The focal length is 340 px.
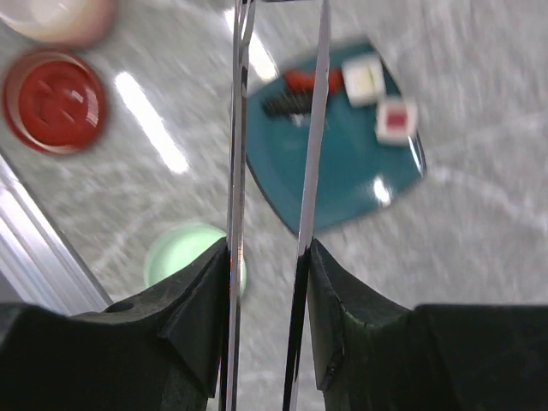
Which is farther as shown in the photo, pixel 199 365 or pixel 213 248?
pixel 213 248

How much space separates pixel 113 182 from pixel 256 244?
189 millimetres

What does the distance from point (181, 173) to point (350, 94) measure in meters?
0.214

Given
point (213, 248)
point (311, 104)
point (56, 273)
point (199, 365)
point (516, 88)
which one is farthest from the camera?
point (56, 273)

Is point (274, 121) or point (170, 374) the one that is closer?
point (170, 374)

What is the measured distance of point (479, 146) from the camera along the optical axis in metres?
0.395

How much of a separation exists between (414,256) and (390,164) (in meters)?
0.121

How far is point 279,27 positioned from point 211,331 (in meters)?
0.365

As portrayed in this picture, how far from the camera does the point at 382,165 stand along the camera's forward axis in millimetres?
382

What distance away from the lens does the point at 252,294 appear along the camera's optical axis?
0.424 meters

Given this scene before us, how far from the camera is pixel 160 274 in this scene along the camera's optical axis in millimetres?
397

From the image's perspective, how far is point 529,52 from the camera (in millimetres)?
379

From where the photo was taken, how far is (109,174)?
405mm

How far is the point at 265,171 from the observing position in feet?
1.262

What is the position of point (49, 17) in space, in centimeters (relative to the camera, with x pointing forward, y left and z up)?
(36.5, 25.3, 20.4)

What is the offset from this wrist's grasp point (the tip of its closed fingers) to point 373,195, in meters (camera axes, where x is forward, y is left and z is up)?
(0.237, -0.112, 0.028)

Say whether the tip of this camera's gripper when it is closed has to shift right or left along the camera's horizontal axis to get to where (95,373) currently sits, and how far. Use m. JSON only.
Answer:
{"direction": "left", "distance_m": 0.021}

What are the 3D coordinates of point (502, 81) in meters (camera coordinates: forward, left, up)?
(0.384, -0.256, 0.141)

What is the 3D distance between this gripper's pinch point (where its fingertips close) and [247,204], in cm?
26.1

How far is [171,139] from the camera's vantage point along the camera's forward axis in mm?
399

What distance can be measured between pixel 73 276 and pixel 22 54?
0.270 m

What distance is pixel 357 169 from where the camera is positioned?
15.16 inches

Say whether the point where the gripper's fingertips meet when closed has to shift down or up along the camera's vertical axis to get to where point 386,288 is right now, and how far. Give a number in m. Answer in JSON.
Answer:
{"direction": "down", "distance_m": 0.087}

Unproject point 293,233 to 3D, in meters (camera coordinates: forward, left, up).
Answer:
(0.394, -0.015, -0.035)

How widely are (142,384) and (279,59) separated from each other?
380 mm

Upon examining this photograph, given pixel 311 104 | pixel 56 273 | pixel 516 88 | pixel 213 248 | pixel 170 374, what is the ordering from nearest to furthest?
1. pixel 170 374
2. pixel 213 248
3. pixel 311 104
4. pixel 516 88
5. pixel 56 273

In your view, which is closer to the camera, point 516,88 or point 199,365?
point 199,365
